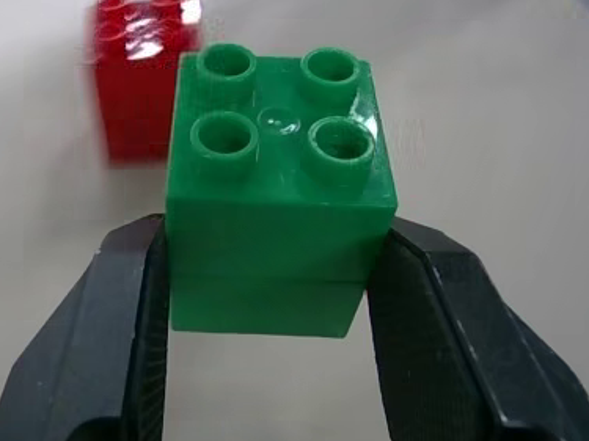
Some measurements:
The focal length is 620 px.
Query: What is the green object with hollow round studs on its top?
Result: A toy building block.
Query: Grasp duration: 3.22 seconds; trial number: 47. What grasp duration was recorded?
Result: 3.22 seconds.
Query: In this image, is point column 377, row 132 over 20 cm away from the camera?
Result: Nope
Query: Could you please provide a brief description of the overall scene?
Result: Two dark gripper fingers are holding a green toy block with four hollow studs on its top. A blurred red block is visible behind it at the upper left. The background is a plain, pale surface.
Query: what is distance of the green cube located at column 278, row 187 to the camera
Use centimeters.
Result: 8.8
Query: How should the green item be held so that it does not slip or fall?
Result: Grip it firmly by opposite flat sides.
